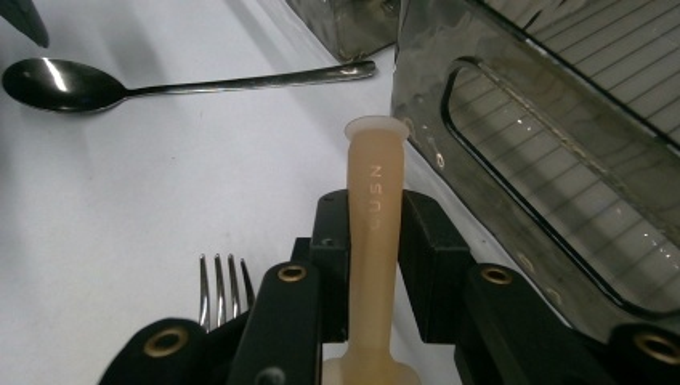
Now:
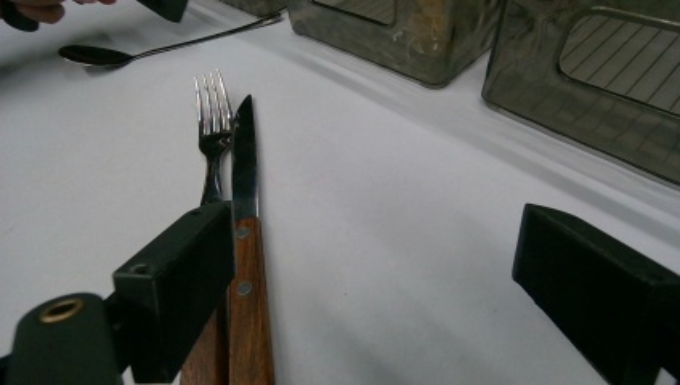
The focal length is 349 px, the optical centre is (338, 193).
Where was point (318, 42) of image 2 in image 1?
[433, 167]
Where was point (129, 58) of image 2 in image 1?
[119, 97]
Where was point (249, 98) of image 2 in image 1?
hidden
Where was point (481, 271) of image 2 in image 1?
out of view
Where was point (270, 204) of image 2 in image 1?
out of view
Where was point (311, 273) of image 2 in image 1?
out of view
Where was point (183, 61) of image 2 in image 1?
[200, 133]
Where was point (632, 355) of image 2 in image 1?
on the gripper
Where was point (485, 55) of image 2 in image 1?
out of view
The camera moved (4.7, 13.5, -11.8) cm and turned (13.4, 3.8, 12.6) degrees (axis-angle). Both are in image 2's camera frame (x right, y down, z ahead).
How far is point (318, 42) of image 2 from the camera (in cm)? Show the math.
Match in image 1: (433, 167)
Lens distortion: small
With the camera's turn undone = (433, 167) rotated by (-13.4, -3.8, -12.6) degrees = (410, 231)
Disparity in y = 231 − 42 = 189 px
Pixels from centre = 231 − 193 = 38 px
Depth = (focal length × move down − pixels from centre × move ahead) / disparity = (349 × 13.5 − 38 × (-11.8)) / 189 = (4711.5 − (-448.4)) / 189 = 5159.9 / 189 = 27.3 cm
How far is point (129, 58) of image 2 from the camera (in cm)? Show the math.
Match in image 1: (119, 97)
Lens distortion: small
With the camera's turn undone = (119, 97) rotated by (-13.4, -3.8, -12.6) degrees = (83, 231)
Disparity in y = 231 − 58 = 173 px
Pixels from centre = 231 − 193 = 38 px
Depth = (focal length × move down − pixels from centre × move ahead) / disparity = (349 × 13.5 − 38 × (-11.8)) / 173 = (4711.5 − (-448.4)) / 173 = 5159.9 / 173 = 29.8 cm
